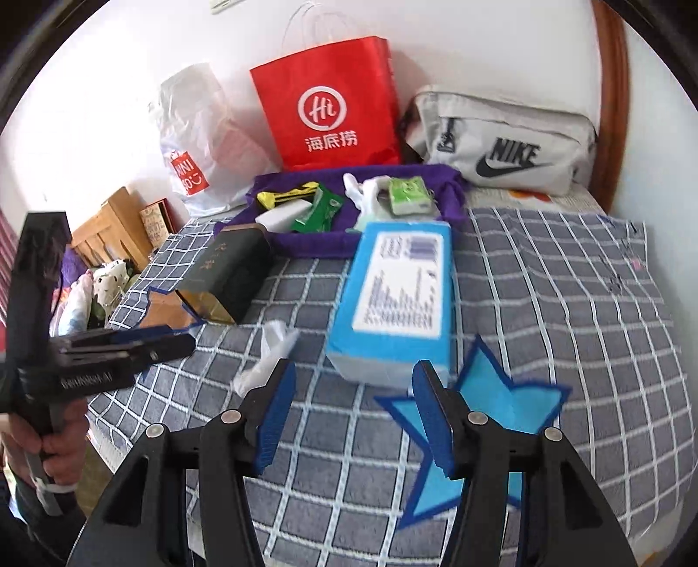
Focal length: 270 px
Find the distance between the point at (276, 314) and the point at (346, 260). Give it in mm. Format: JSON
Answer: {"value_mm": 107}
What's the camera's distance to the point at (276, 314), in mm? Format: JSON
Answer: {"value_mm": 291}
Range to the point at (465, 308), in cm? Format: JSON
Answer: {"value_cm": 24.9}
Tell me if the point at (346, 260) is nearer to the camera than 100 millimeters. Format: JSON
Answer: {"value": false}
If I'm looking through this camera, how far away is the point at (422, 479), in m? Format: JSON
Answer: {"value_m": 0.158}
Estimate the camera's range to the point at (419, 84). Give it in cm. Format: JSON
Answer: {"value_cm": 39.3}
